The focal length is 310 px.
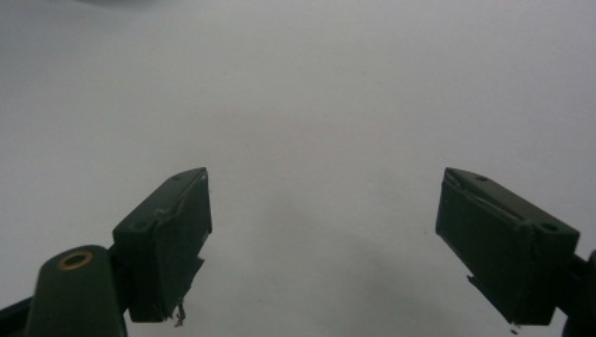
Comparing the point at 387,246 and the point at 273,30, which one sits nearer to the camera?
the point at 387,246

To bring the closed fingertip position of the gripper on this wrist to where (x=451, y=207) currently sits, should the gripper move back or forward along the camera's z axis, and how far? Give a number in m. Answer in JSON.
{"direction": "back", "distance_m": 0.025}

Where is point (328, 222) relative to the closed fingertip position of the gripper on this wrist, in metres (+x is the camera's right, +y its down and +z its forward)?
(0.005, 0.018, 0.024)

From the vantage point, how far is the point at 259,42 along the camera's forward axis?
0.202m

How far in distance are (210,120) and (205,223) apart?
0.084 m

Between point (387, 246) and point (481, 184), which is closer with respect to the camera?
point (481, 184)

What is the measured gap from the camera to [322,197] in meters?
0.142

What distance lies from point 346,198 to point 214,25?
0.153 m

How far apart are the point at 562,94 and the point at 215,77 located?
0.219 metres

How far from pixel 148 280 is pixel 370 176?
11.1cm

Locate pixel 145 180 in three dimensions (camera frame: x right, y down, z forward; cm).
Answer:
(-7.0, 0.6, 14.1)

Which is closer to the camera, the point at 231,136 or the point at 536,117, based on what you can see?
the point at 231,136

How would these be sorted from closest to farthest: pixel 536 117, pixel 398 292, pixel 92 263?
pixel 92 263
pixel 398 292
pixel 536 117

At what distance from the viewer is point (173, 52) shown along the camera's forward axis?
0.627 feet

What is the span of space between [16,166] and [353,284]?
0.528ft

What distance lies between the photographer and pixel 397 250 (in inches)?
5.15

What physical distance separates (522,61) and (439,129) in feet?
0.340

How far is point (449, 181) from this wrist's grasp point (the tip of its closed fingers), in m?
0.043

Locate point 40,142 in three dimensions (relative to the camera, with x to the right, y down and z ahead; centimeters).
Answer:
(-12.6, -1.3, 14.9)

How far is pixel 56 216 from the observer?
0.129m

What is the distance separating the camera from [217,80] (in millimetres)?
179

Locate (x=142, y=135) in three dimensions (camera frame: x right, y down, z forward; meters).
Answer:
(-0.079, -0.017, 0.155)

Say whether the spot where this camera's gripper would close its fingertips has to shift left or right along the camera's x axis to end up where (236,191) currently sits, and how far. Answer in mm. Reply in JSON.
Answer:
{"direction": "left", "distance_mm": 37}

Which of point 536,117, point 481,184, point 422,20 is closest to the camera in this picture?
point 481,184

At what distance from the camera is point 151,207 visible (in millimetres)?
72

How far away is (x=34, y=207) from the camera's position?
131 millimetres

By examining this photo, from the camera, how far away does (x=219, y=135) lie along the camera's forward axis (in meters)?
0.158
